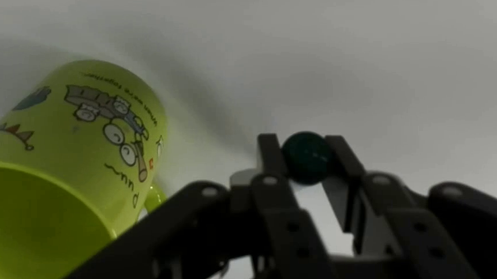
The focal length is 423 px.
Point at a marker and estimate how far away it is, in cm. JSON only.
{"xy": [306, 158], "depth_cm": 15.7}
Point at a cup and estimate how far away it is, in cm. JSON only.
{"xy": [57, 148], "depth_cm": 17.8}
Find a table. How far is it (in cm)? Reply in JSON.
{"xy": [404, 19], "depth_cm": 20.8}
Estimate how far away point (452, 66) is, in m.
0.219
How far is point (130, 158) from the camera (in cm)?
20.3
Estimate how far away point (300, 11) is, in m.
0.211
